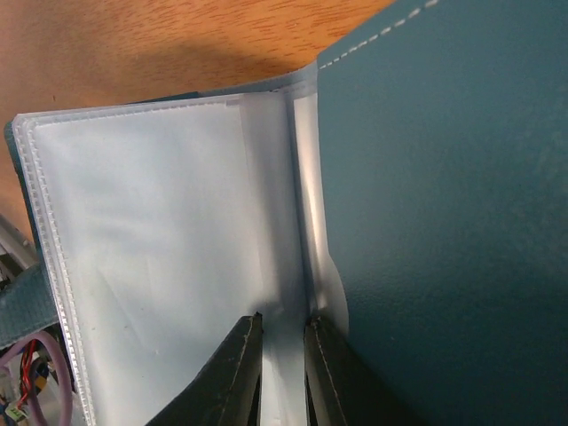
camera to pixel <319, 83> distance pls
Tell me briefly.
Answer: Approximately 7.7 centimeters.
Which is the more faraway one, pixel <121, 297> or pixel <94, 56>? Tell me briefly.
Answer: Pixel <94, 56> is further away.
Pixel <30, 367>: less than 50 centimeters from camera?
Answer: Yes
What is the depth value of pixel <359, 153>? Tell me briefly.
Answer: Close to 7.4 centimeters.
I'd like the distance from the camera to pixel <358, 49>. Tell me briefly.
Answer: Depth: 6.7 centimeters.
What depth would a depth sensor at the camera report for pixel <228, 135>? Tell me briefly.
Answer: It's 9.4 centimeters away.
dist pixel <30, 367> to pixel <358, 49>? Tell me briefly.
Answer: Roughly 38.4 centimeters in a straight line.
